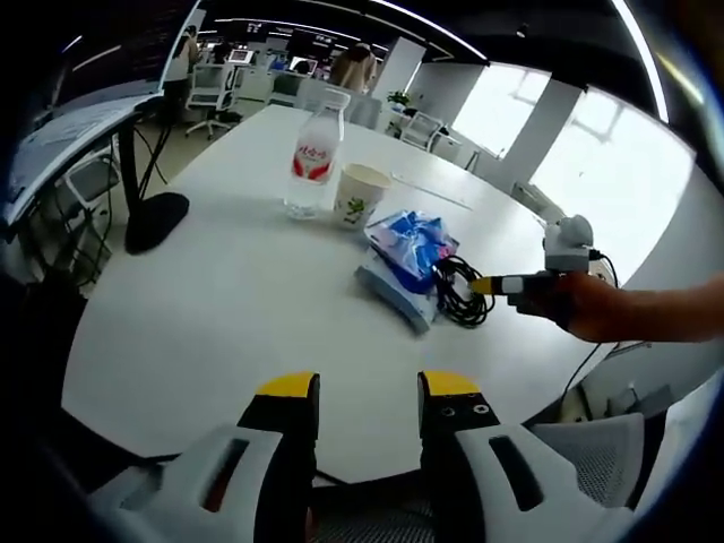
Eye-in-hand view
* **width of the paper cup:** 6 centimetres
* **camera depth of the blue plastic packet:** 28 centimetres
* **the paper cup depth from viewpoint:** 28 centimetres
